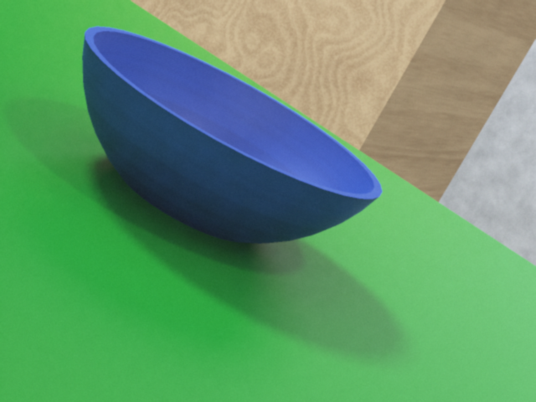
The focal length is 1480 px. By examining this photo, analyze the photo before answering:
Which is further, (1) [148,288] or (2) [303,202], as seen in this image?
(2) [303,202]

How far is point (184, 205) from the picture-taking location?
0.461m

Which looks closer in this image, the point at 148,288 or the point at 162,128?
the point at 148,288

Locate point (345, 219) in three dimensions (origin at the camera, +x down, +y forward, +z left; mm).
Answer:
(6, 479, -25)

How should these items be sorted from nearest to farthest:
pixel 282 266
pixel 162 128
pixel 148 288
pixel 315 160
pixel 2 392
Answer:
pixel 2 392, pixel 148 288, pixel 162 128, pixel 282 266, pixel 315 160

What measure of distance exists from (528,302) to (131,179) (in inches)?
8.94

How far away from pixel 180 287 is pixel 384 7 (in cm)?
117.8

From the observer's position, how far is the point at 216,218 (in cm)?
46.1

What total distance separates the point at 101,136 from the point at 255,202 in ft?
0.187

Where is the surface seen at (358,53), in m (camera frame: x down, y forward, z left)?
(-0.157, 1.577, -0.097)

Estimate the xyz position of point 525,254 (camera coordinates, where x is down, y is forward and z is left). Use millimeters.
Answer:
(145, 4049, -703)

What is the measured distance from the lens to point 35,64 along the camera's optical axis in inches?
22.29

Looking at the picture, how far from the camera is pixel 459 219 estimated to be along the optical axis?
0.716 meters

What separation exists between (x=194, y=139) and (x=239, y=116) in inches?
4.04

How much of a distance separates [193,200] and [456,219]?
0.917 feet

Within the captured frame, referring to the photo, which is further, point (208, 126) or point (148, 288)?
point (208, 126)

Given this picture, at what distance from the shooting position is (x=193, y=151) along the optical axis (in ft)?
1.451

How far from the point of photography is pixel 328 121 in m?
1.593

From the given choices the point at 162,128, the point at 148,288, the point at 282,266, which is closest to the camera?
the point at 148,288

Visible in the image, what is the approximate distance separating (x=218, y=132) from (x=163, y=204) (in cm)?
7.6

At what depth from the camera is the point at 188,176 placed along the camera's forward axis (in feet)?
1.473

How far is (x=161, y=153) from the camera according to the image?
448 mm

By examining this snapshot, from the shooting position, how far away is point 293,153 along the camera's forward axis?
1.756 ft
